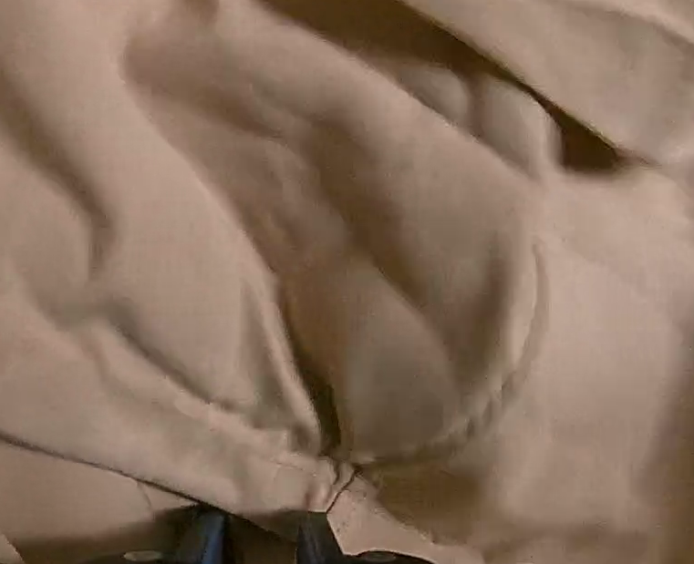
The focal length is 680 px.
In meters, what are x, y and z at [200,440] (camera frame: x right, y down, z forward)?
(-0.030, 0.033, 0.137)

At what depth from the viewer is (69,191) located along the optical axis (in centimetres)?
12.1

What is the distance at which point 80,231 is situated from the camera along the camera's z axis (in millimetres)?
122

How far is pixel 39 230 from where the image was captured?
12.0cm

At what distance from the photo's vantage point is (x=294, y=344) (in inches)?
5.56

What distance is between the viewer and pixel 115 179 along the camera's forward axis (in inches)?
4.81

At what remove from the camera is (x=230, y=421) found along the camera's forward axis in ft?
0.459

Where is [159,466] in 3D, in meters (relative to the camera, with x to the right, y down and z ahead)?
(-0.038, 0.038, 0.133)

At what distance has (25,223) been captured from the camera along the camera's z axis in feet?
0.391

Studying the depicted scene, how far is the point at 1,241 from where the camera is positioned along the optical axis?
117 mm

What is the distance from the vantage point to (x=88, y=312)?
0.124 meters
